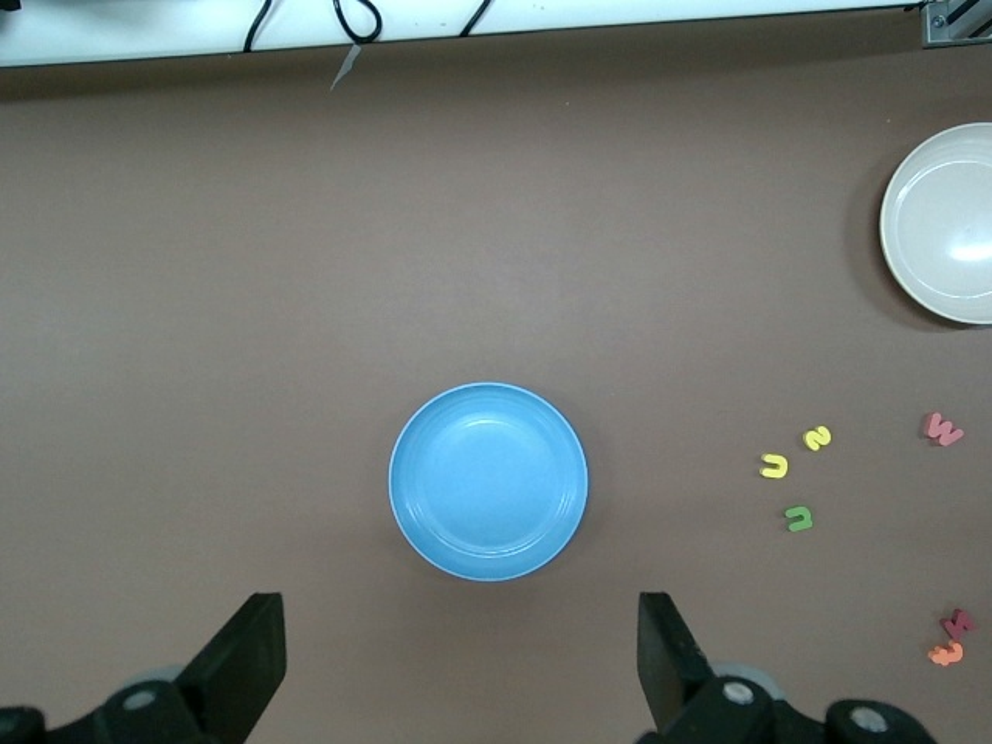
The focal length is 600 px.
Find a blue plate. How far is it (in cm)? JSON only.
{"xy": [489, 482], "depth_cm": 61.1}
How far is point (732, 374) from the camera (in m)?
0.611
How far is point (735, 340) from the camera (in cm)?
61.1
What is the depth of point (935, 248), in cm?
59.8
